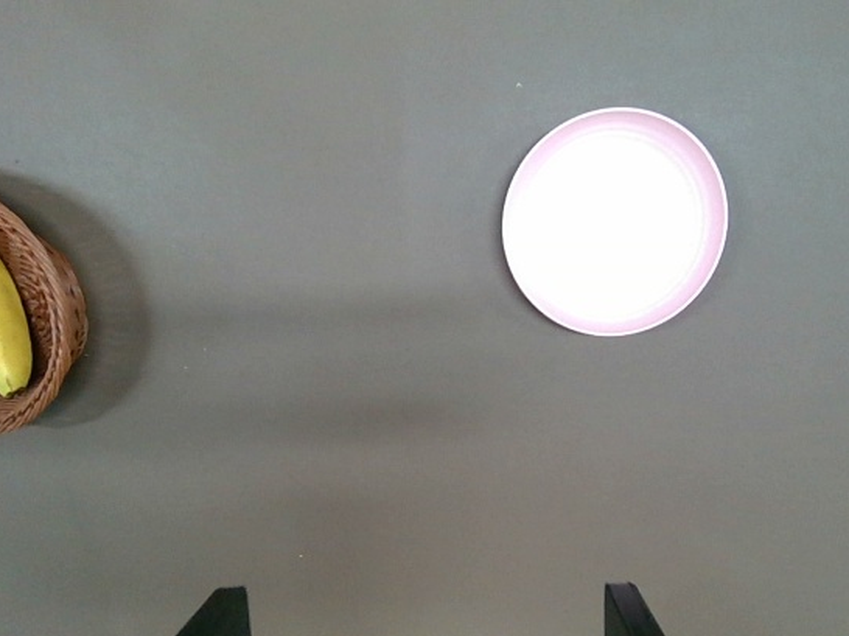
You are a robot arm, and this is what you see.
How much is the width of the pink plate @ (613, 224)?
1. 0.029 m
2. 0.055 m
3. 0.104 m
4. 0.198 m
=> 4.
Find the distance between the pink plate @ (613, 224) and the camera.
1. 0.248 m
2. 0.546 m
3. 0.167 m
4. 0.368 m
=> 2.
